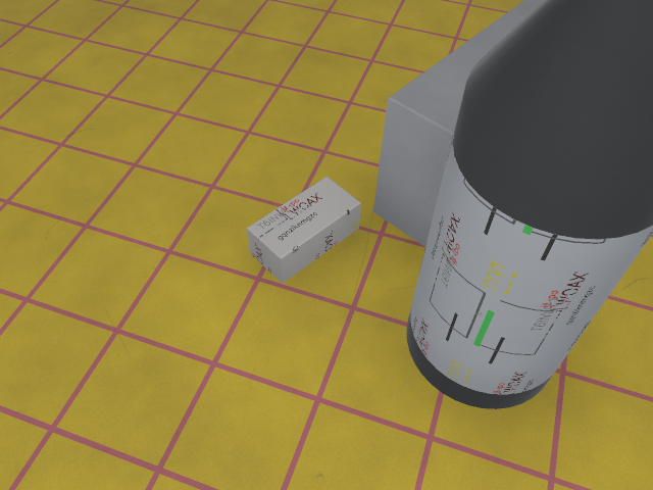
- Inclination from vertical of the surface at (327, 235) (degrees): 0°
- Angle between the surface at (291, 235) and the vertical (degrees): 90°
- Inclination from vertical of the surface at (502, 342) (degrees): 0°
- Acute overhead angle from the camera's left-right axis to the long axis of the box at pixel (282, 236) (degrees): 43°
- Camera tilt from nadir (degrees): 39°
